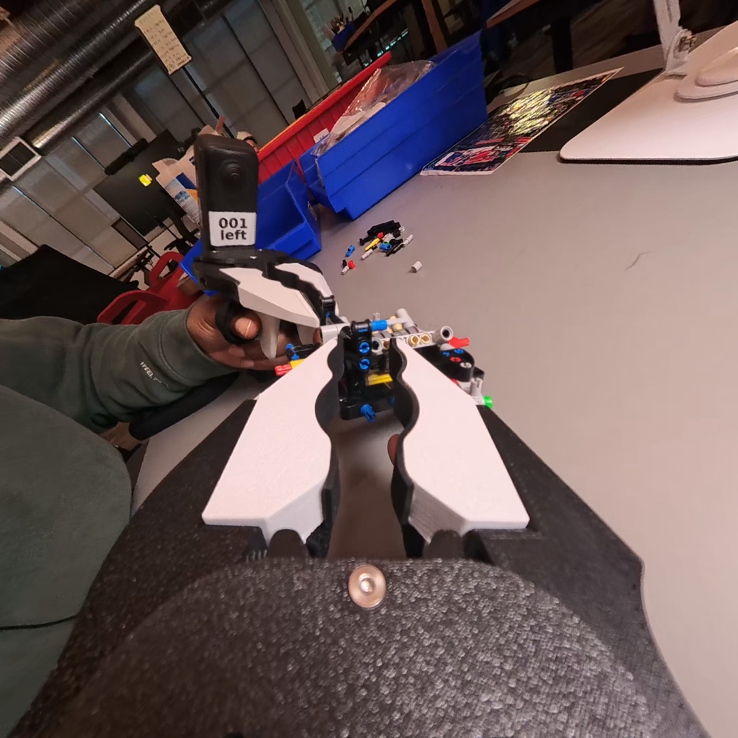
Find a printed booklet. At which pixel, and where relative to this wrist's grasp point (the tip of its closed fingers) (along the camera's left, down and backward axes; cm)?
(519, 123), offset (-20.3, -31.6, -26.5)

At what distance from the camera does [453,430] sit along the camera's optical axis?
0.084 metres

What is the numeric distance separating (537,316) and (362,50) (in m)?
3.939

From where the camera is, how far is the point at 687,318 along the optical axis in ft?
0.496

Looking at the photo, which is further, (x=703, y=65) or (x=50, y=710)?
(x=703, y=65)

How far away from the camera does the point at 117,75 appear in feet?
14.127

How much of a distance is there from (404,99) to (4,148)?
6.766 meters

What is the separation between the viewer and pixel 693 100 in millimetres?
251

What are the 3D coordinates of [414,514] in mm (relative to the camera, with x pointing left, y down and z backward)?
(-11, 35, -74)

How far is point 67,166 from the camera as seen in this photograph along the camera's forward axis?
16.257ft

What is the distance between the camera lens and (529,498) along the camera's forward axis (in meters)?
0.067

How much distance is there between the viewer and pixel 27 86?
11.705 ft

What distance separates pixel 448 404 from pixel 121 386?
37.3 centimetres

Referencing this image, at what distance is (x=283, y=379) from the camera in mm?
103

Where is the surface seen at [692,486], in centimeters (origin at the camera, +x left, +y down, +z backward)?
(-11.8, 4.3, -11.3)

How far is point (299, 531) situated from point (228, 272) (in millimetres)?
204

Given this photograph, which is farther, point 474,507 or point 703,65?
point 703,65

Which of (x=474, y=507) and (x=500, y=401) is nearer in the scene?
(x=474, y=507)
